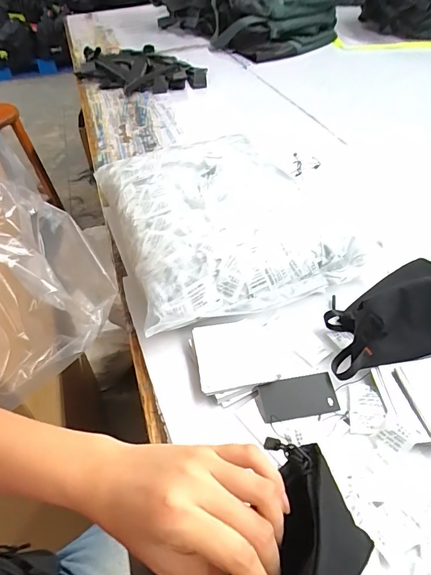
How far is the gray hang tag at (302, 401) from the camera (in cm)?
50.7
